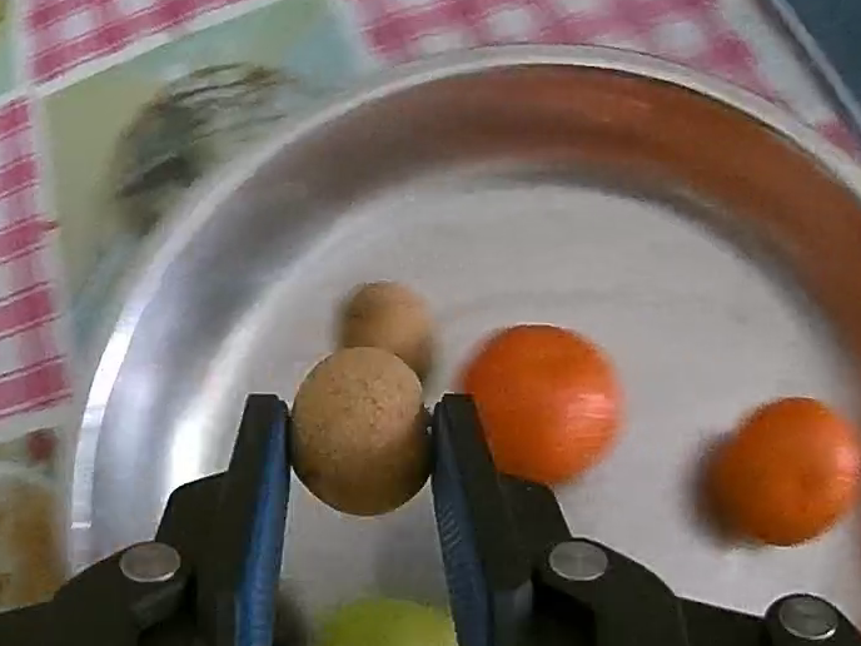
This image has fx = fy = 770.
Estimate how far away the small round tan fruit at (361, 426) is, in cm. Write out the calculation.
Real span: about 2.7 cm
Edge pixels: (361, 347), (361, 515)
Span in the image = 515 - 347 = 168 px
Distance from the camera = focal length * real span / span in the image = 770 * 2.7 / 168 = 12.4 cm
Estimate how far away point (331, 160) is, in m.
0.212
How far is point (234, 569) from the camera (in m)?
0.077
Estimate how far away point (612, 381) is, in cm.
16.7
